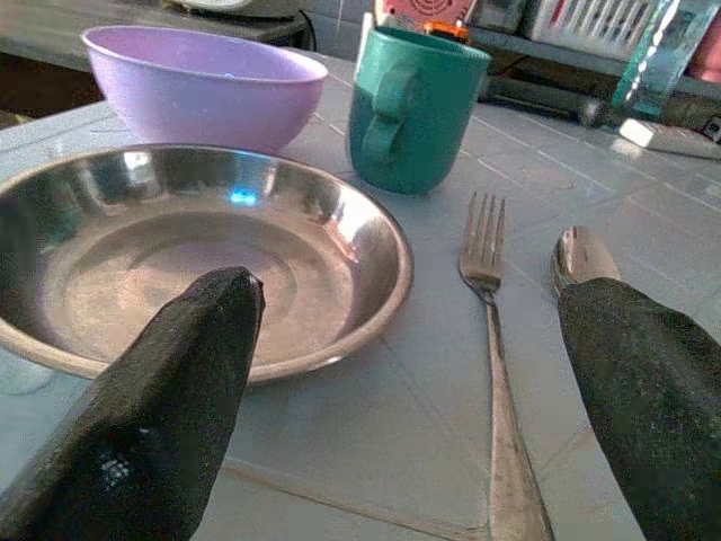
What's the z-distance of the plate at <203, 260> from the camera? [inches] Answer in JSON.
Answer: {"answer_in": 7.8}
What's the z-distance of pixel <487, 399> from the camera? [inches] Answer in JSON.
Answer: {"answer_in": 6.6}
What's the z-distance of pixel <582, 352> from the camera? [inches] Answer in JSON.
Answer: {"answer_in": 3.6}
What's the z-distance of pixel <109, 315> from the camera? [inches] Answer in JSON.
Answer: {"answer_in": 6.4}
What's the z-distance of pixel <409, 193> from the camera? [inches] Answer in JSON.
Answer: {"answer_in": 11.8}
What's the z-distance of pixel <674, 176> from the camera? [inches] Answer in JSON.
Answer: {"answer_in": 20.0}
